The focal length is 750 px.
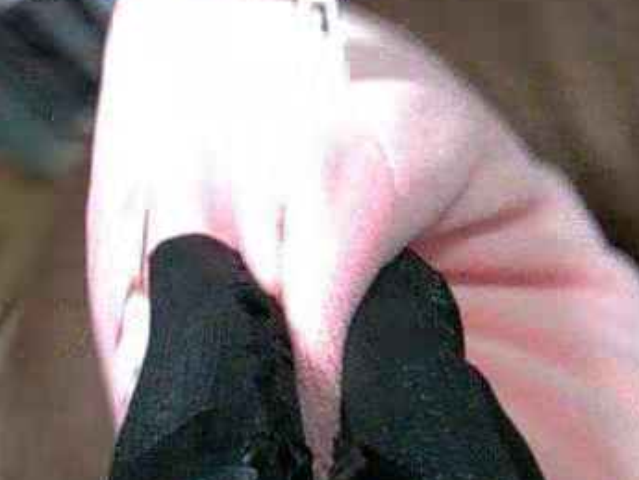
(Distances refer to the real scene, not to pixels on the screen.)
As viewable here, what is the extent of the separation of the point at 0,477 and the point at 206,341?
1.547ft

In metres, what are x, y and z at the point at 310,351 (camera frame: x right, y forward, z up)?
(-0.001, 0.072, -0.010)

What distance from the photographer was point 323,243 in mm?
76

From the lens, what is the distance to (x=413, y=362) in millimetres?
68

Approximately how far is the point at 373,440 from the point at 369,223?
0.075ft

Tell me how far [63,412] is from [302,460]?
0.449 meters

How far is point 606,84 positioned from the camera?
1.377 feet

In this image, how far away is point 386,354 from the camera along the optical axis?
6.8 cm

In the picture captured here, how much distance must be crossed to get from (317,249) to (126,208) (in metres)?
0.060

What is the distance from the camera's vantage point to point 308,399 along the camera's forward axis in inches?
2.79

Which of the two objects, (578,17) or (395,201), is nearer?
(395,201)

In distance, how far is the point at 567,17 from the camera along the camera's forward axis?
0.415m

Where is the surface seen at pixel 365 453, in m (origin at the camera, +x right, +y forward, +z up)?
(0.004, 0.064, -0.018)

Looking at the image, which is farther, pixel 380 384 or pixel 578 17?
pixel 578 17

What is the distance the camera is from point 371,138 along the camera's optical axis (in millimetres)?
87

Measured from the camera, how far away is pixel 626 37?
1.337 feet

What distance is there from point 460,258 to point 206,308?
0.055m

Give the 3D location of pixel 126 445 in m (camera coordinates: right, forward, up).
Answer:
(-0.016, 0.063, -0.017)

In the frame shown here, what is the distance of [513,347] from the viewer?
11.9cm
